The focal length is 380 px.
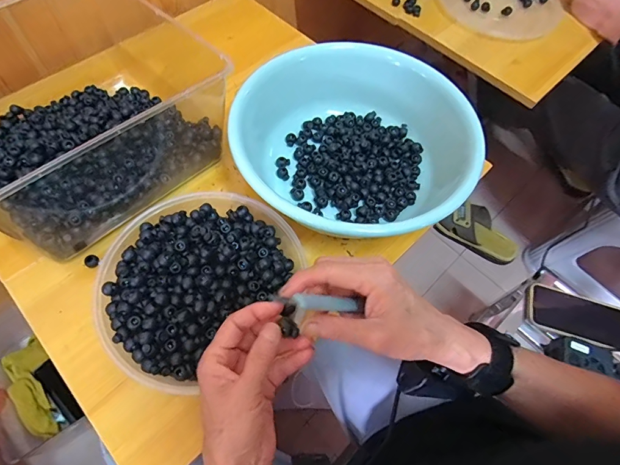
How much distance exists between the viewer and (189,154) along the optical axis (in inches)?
19.29

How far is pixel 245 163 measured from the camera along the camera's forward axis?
0.414 meters

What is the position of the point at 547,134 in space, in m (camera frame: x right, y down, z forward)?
(0.550, -0.228, 0.896)

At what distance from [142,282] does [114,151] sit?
0.644 feet

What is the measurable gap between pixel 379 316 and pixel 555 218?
1095 mm

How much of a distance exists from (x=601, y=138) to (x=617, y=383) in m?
0.653

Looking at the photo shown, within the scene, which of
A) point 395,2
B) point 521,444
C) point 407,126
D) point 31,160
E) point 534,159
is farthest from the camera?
point 534,159

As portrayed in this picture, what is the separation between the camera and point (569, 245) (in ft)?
2.990

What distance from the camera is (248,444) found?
25.5cm

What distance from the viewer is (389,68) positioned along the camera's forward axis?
0.533m

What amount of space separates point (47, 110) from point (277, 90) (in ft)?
1.092

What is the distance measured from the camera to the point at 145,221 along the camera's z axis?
17.43 inches

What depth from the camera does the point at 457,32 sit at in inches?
28.16

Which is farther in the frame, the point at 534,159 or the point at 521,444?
the point at 534,159

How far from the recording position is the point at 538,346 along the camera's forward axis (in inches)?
25.20

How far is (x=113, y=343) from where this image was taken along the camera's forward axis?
370 millimetres

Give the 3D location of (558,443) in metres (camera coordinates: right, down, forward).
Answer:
(0.182, 0.156, 0.284)

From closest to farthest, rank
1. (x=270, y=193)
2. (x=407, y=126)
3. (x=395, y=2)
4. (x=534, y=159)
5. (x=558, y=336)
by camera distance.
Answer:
(x=270, y=193), (x=407, y=126), (x=558, y=336), (x=395, y=2), (x=534, y=159)

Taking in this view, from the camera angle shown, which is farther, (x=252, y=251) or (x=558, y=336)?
(x=558, y=336)

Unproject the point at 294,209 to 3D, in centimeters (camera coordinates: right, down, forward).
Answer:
(-1.7, -2.4, 39.1)

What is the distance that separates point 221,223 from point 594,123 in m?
0.788

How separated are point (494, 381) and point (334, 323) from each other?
13.6cm

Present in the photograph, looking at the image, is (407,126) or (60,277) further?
(407,126)
